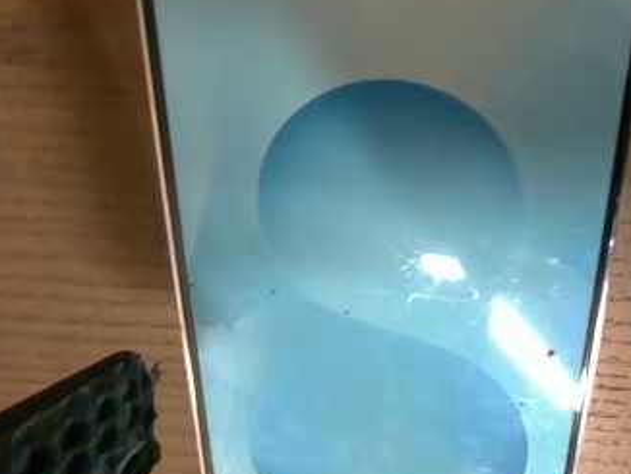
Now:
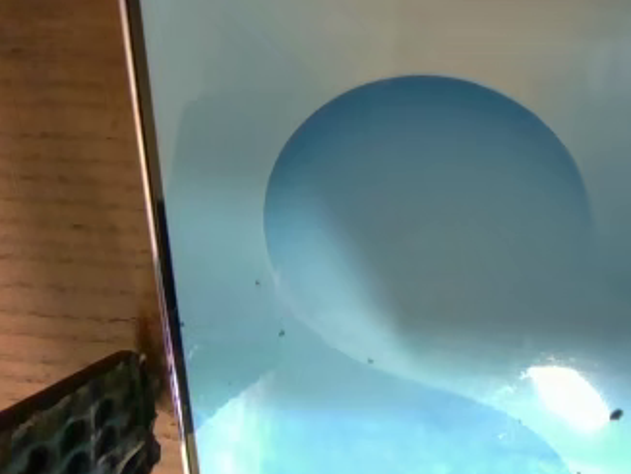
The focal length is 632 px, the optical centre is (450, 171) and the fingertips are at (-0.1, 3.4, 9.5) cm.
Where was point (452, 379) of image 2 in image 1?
[413, 326]
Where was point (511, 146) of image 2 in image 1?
[458, 136]
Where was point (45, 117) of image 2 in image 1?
[76, 115]
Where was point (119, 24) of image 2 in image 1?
[138, 39]
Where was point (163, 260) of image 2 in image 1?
[175, 232]
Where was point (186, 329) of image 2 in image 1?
[194, 289]
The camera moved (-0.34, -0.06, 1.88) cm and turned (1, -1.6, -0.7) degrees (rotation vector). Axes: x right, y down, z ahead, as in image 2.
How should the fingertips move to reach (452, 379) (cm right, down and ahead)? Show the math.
In image 1: (413, 326)
Lens distortion: small
Without the rotation = (413, 326) rotated by (-1, 1.6, 0.7) degrees = (429, 337)
Disparity in y = 337 - 379 = -42 px
Pixels from centre = 337 - 171 = 166 px
Depth = (focal length * move down - pixels from centre * move ahead) / disparity = (632 * (-0.06) - 166 * 1.88) / (-42) = (-37.92 - 312.08) / (-42) = -350 / (-42) = 8.3 cm
Right of the camera = (x - centre x) * depth / focal length = (452 - 450) * 8.3 / 632 = 0.0 cm
Down from the camera = (y - centre y) * depth / focal length = (379 - 171) * 8.3 / 632 = 2.7 cm
Offset = (right, down, depth) - fingertips = (0.0, 2.7, 8.3) - (-0.1, 3.4, 9.5) = (0.1, -0.7, -1.2) cm
Between the fingers? maybe
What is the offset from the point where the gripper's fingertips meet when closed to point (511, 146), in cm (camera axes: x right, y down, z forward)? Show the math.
In image 1: (458, 136)
Lens distortion: small
Without the rotation = (458, 136) rotated by (-1, 1.6, 0.7) degrees = (476, 147)
Disparity in x = 476 - 511 = -35 px
Pixels from centre = 476 - 450 = 26 px
Depth = (focal length * move right - pixels from centre * move ahead) / disparity = (632 * (-0.34) - 26 * 1.88) / (-35) = (-214.88 - 48.88) / (-35) = -263.76 / (-35) = 7.5 cm
Right of the camera = (x - centre x) * depth / focal length = (511 - 450) * 7.5 / 632 = 0.7 cm
Down from the camera = (y - centre y) * depth / focal length = (146 - 171) * 7.5 / 632 = -0.3 cm
Offset = (right, down, depth) - fingertips = (0.7, -0.3, 7.5) - (-0.1, 3.4, 9.5) = (0.8, -3.7, -2.0) cm
Between the fingers? no
